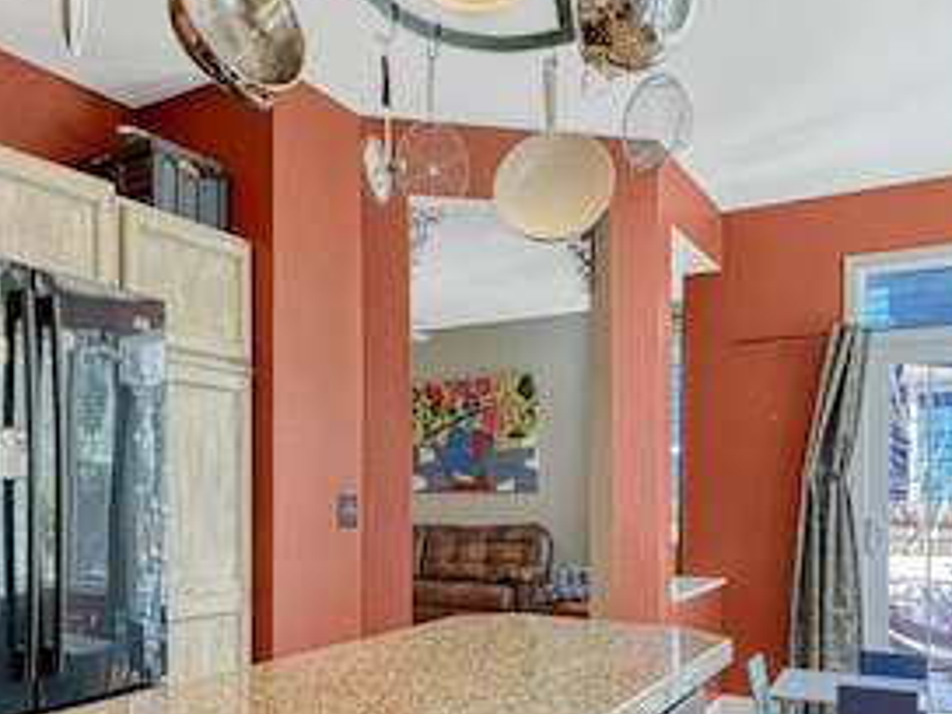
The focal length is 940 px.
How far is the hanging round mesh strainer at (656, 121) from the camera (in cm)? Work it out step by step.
Edges: (654, 71), (653, 168)
Actual size ≈ 20.1 cm
Size in pixels = √((654 − 653)² + (168 − 71)²) = 97 px
Distance from the camera = focal length × actual size ÷ size in pixels = 940 × 20.1 ÷ 97 = 194.8 cm
